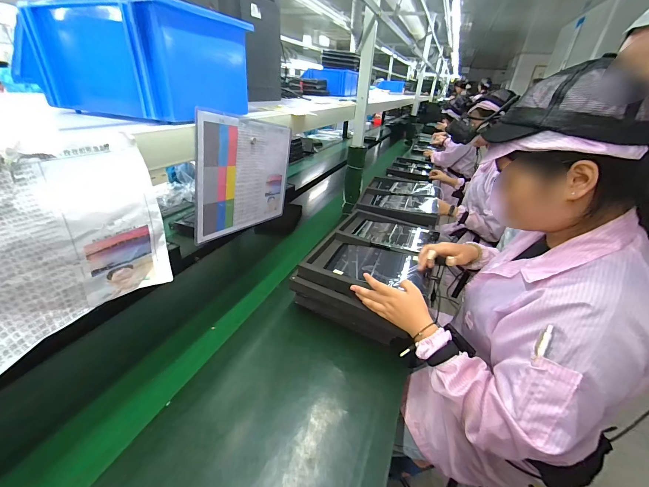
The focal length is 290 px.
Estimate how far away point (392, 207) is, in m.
1.23
